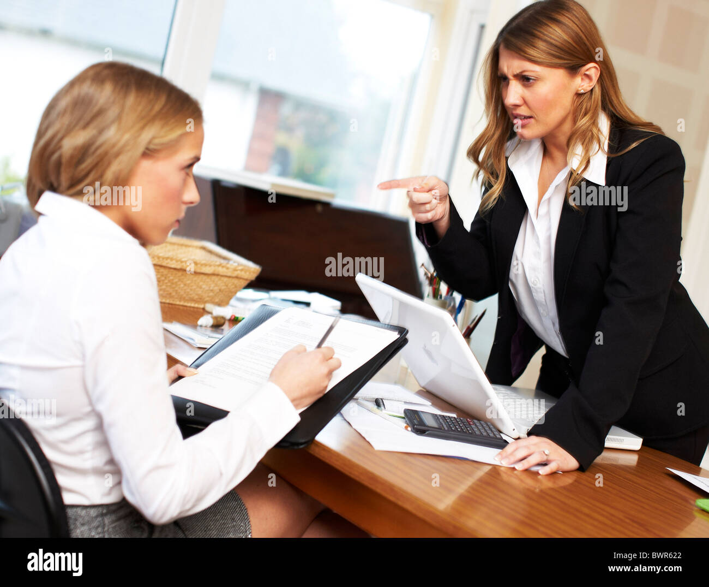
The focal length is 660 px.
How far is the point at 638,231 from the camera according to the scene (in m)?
1.24

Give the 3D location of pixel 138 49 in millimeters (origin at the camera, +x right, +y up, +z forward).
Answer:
(-974, 1098, 2984)

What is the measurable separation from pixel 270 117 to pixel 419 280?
1.27m

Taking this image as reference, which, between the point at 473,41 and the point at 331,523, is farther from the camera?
the point at 473,41

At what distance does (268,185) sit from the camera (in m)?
2.81

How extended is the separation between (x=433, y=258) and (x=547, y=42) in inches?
20.5

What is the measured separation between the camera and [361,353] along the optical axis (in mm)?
1114

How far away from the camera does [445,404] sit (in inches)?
54.4

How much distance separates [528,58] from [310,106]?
236 centimetres

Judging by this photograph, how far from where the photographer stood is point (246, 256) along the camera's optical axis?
264 cm

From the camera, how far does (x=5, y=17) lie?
2.71 metres

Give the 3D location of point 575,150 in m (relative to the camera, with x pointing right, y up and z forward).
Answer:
(0.46, 0.30, 1.38)

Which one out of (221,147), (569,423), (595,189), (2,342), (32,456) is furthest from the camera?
(221,147)

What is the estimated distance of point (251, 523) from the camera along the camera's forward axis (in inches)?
42.0

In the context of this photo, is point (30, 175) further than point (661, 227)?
No

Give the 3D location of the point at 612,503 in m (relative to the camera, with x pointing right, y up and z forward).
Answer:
(0.40, -0.32, 1.02)

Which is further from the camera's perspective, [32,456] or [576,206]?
[576,206]

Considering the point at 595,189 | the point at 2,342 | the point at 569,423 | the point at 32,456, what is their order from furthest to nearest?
1. the point at 595,189
2. the point at 569,423
3. the point at 2,342
4. the point at 32,456

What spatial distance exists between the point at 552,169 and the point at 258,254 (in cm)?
144

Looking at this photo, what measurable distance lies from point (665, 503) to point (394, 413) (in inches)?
18.4

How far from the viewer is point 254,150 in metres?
3.46

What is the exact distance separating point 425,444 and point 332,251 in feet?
5.91
